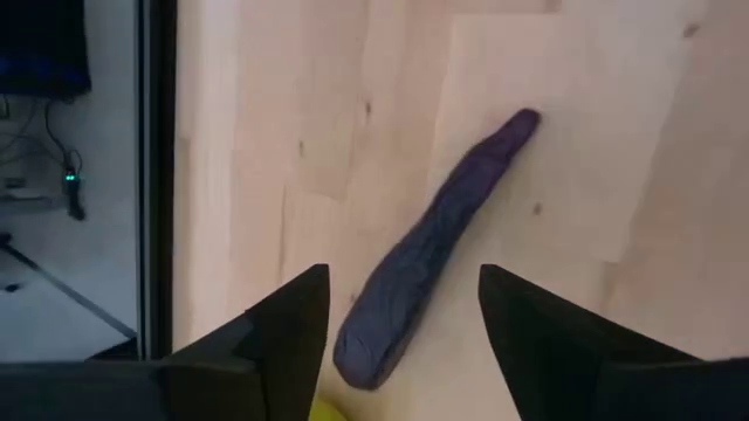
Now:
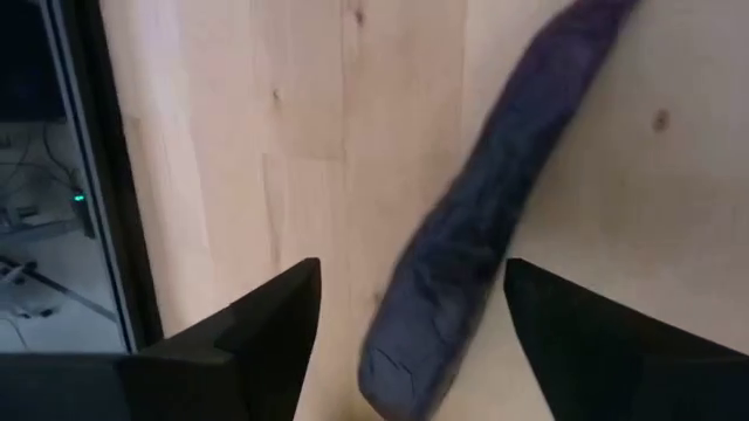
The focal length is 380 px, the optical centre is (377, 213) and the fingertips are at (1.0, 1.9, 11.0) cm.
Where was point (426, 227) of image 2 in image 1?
[391, 256]
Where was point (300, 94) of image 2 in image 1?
[319, 149]
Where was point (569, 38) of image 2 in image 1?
[484, 158]
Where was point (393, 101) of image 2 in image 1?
[383, 167]
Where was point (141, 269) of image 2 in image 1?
[165, 260]
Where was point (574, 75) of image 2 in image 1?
[485, 180]
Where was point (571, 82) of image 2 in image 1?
[485, 181]
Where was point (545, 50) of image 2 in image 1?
[471, 162]
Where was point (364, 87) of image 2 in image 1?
[365, 154]
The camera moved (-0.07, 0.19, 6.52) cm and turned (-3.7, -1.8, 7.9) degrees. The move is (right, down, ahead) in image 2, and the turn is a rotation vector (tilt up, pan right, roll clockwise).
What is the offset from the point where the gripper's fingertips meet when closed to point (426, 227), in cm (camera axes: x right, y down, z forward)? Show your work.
Match in image 1: (391, 256)
Lens distortion: small
Without the rotation = (391, 256) rotated by (3.7, 1.8, -7.9) degrees = (407, 228)
Parallax in x = 407 - 426 = -19 px
Pixels from centre = 407 - 377 = 30 px
Depth = (focal length × move right - pixels from centre × move ahead) / parallax = (380 × (-0.07) - 30 × 6.52) / (-19) = (-26.6 - 195.6) / (-19) = -222.2 / (-19) = 11.7 cm
Right of the camera = (x - centre x) × depth / focal length = (426 - 377) × 11.7 / 380 = 1.5 cm
Down from the camera = (y - centre y) × depth / focal length = (227 - 213) × 11.7 / 380 = 0.4 cm
Offset = (right, down, depth) - fingertips = (1.5, 0.4, 11.7) - (1.0, 1.9, 11.0) = (0.5, -1.5, 0.7) cm
Between the fingers? maybe
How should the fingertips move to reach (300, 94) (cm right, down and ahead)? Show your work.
Match in image 1: (319, 149)
Lens distortion: small
Without the rotation = (319, 149) rotated by (3.7, 1.8, -7.9) degrees = (320, 132)
Parallax in y = 132 - 94 = 38 px
Pixels from centre = 132 - 213 = -81 px
Depth = (focal length × move down - pixels from centre × move ahead) / parallax = (380 × 0.19 - (-81) × 6.52) / 38 = (72.2 - (-528.12)) / 38 = 600.32 / 38 = 15.8 cm
Right of the camera = (x - centre x) × depth / focal length = (300 - 377) × 15.8 / 380 = -3.2 cm
Down from the camera = (y - centre y) × depth / focal length = (94 - 213) × 15.8 / 380 = -4.9 cm
Offset = (right, down, depth) - fingertips = (-3.2, -4.9, 15.8) - (1.0, 1.9, 11.0) = (-4.2, -6.8, 4.8) cm
Between the fingers? no
